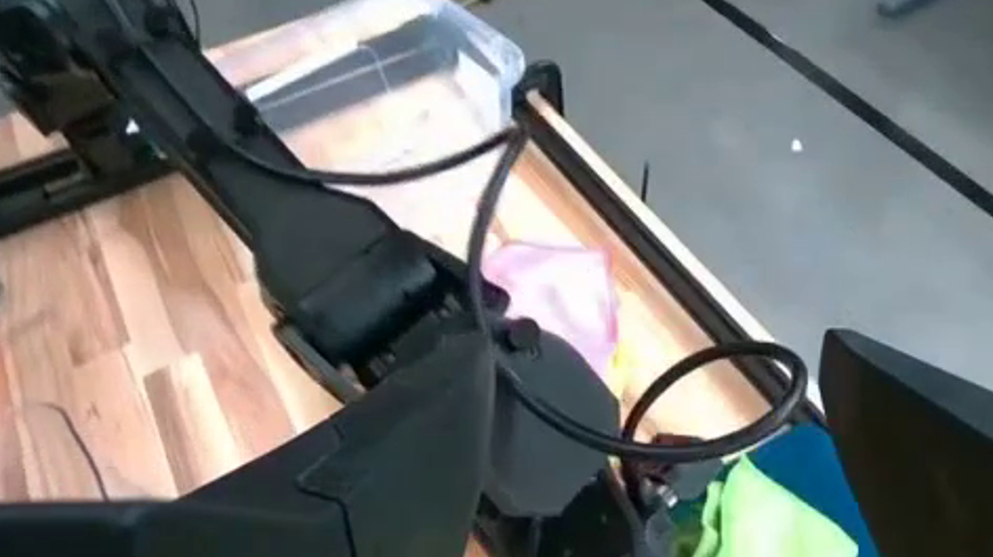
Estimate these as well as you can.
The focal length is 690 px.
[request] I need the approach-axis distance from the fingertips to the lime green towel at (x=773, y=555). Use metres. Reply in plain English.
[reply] Depth-wise, along the approach, the lime green towel at (x=773, y=555) lies in front of the fingers by 0.197 metres.
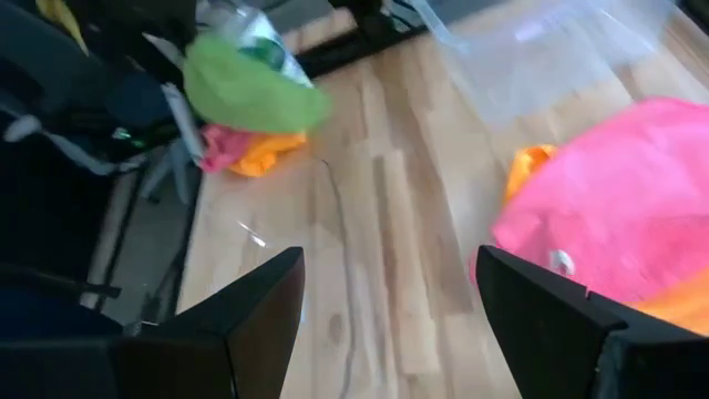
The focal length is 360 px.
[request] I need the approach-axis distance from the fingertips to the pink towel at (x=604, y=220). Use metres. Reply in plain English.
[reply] Depth-wise, along the approach, the pink towel at (x=604, y=220) lies in front of the fingers by 0.187 metres.
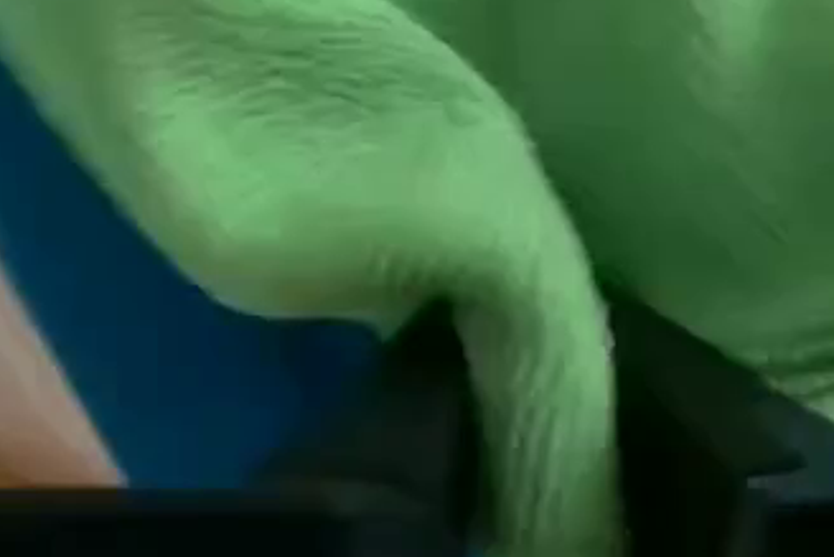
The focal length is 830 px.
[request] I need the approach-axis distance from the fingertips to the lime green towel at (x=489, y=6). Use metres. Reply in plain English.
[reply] Depth-wise, along the approach, the lime green towel at (x=489, y=6) lies in front of the fingers by 0.009 metres.
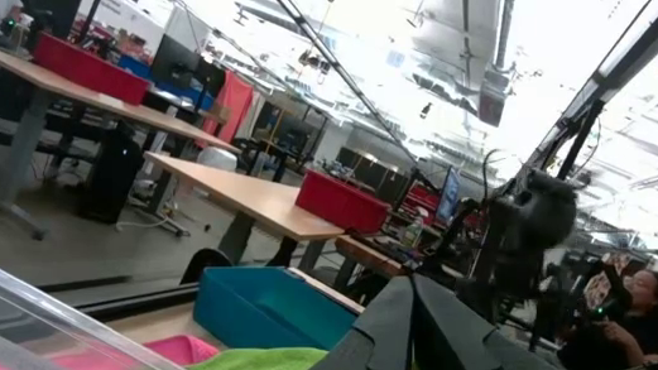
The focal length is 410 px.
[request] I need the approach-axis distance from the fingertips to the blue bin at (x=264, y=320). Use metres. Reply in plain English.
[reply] Depth-wise, along the approach, the blue bin at (x=264, y=320) lies in front of the fingers by 0.351 metres.
